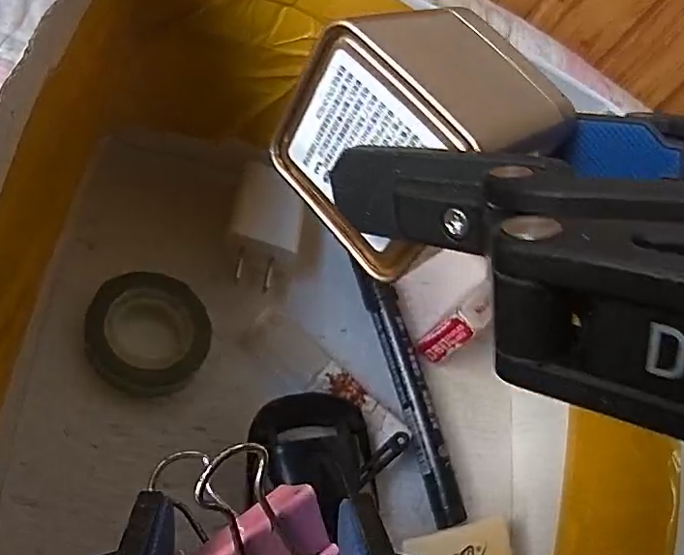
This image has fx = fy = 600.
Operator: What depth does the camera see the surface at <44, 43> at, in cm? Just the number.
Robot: 12.1
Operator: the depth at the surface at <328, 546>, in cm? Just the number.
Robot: 12.0
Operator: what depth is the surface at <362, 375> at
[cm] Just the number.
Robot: 25.1
